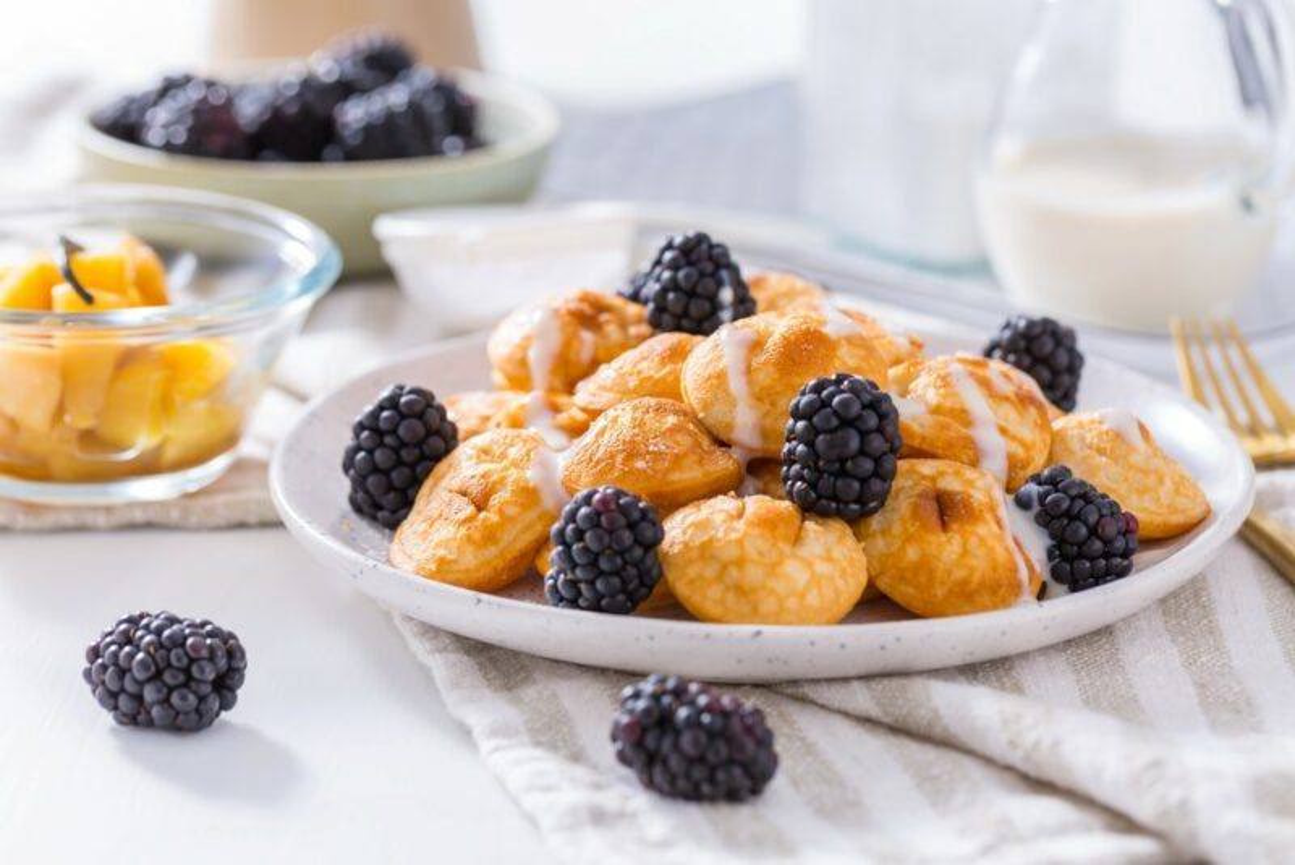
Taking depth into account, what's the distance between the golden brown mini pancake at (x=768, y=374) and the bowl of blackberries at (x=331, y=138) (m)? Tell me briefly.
roughly 0.306 m
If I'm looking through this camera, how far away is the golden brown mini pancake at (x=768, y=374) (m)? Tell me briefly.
Roughly 0.563 m.
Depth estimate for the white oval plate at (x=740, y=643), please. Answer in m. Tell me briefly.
Approximately 0.521 m.
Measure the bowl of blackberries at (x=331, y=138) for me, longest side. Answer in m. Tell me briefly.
About 0.138 m, I think.
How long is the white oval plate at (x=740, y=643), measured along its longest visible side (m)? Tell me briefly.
It measures roughly 0.177 m.
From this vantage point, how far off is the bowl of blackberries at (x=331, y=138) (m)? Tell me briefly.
0.834 m from the camera.
